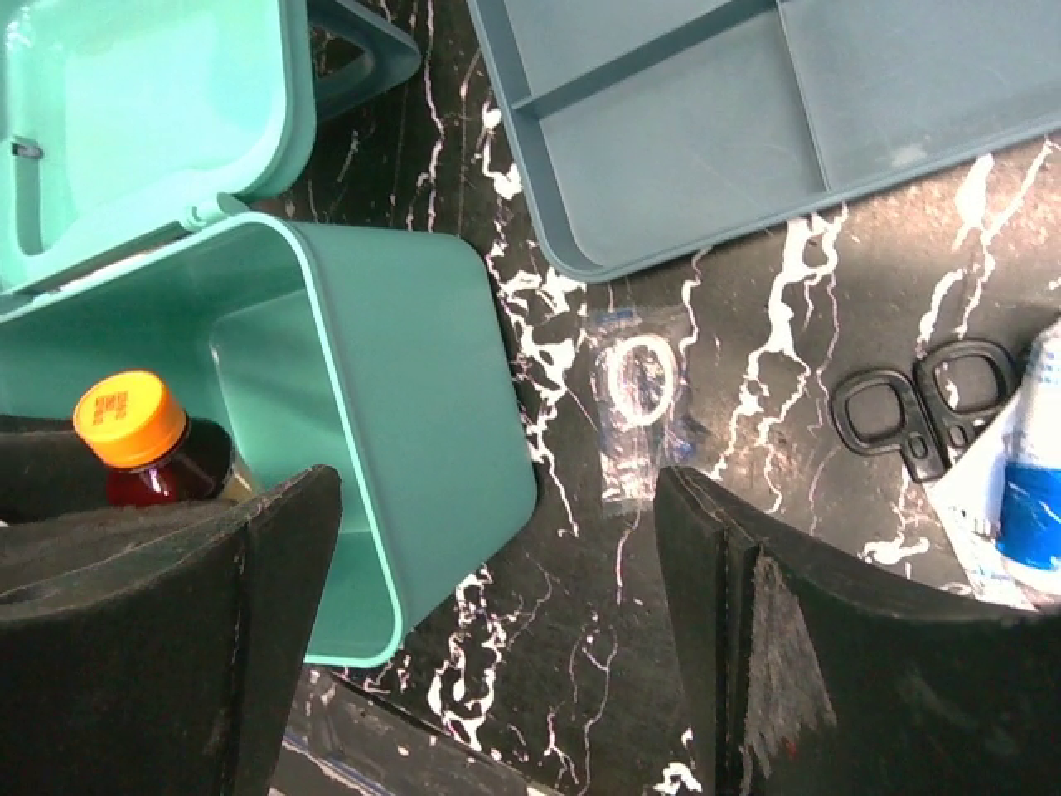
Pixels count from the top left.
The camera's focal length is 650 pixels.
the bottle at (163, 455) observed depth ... 21.4 cm.
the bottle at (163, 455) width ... 3.7 cm.
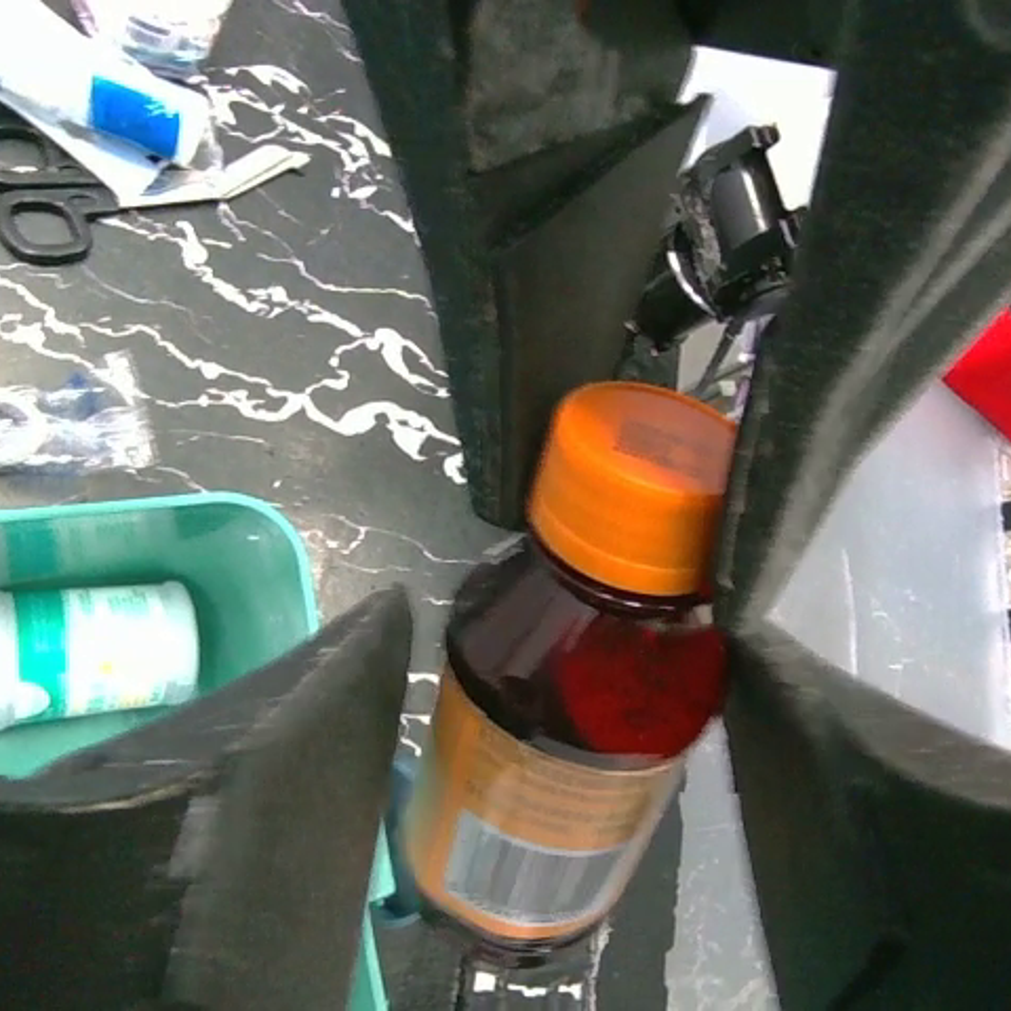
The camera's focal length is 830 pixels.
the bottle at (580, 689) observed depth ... 11.1 cm.
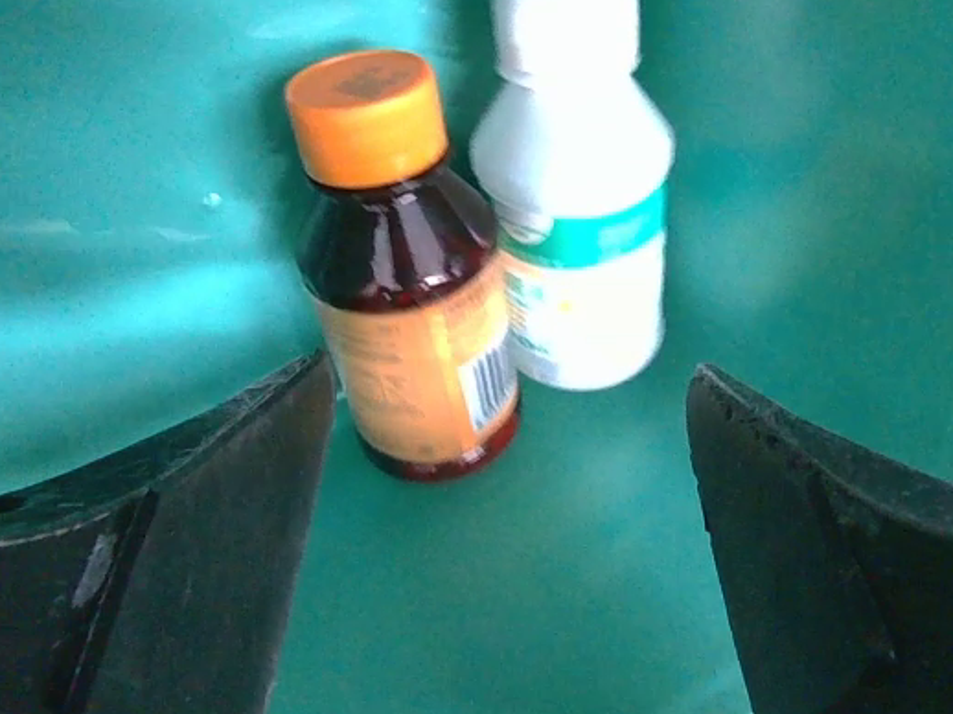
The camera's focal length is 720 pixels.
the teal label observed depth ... 15.6 cm.
